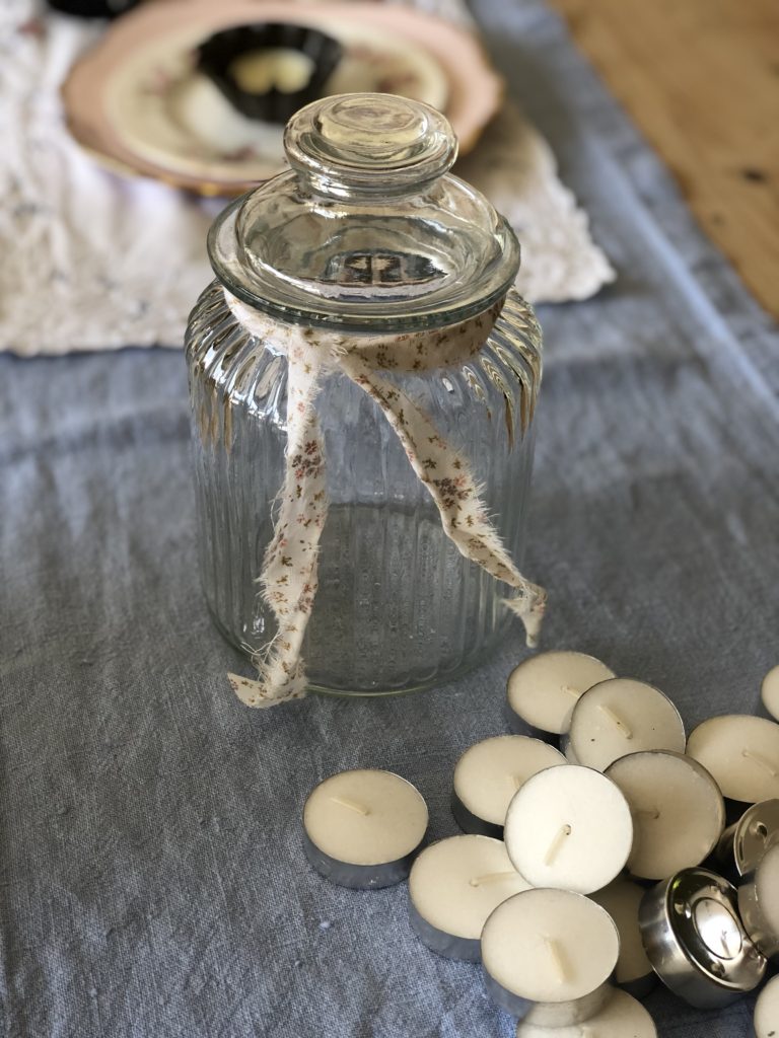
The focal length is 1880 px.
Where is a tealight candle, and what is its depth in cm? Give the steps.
Location: (699, 940)
Endpoints: (666, 879), (732, 1001)
Apparent size = sqrt((732 - 666)^2 + (1001 - 879)^2) = 139 px
Physical size ≈ 3.8 cm
Depth = focal length * physical size / apparent size = 1880 * 3.8 / 139 = 51.4 cm
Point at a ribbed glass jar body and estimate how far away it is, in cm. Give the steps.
Location: (370, 494)
Endpoints: (192, 313), (491, 644)
Apparent size = sqrt((491 - 192)^2 + (644 - 313)^2) = 446 px
Physical size ≈ 14.3 cm
Depth = focal length * physical size / apparent size = 1880 * 14.3 / 446 = 60.3 cm
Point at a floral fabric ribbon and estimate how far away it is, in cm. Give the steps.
Location: (309, 478)
Endpoints: (300, 696), (397, 336)
Apparent size = sqrt((397 - 300)^2 + (696 - 336)^2) = 373 px
Physical size ≈ 11.1 cm
Depth = focal length * physical size / apparent size = 1880 * 11.1 / 373 = 55.9 cm
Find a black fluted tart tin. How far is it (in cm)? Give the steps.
Location: (268, 41)
Endpoints: (197, 67), (338, 62)
Apparent size = sqrt((338 - 197)^2 + (67 - 62)^2) = 141 px
Physical size ≈ 6.3 cm
Depth = focal length * physical size / apparent size = 1880 * 6.3 / 141 = 84.0 cm
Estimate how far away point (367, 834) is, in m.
0.548
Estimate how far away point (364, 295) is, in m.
0.529
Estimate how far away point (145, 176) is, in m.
0.781
